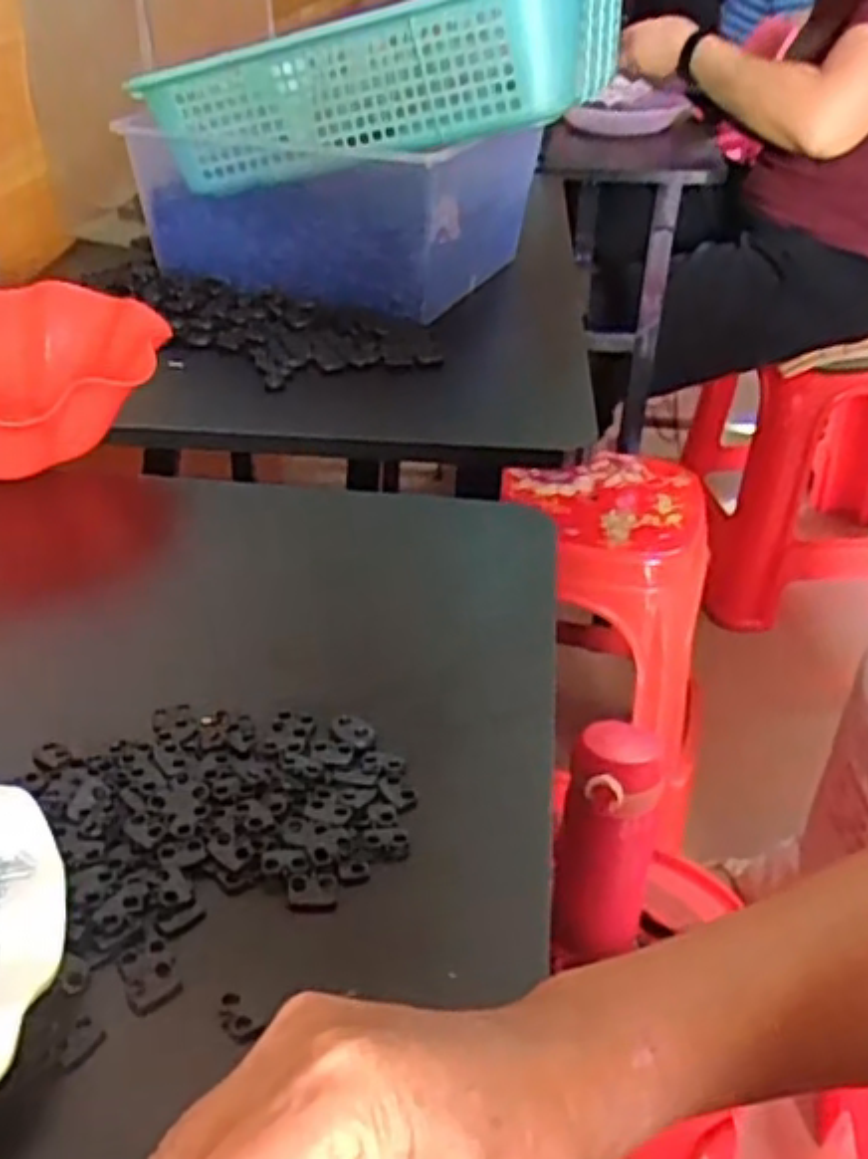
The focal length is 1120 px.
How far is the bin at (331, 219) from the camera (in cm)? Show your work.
Edge pixels: (113, 130), (540, 147)
Physical span ≈ 36.6 cm
Apparent span = sqrt((540 - 113)^2 + (147 - 130)^2) = 427 px
Depth = focal length * physical span / apparent span = 1120 * 36.6 / 427 = 96.0 cm
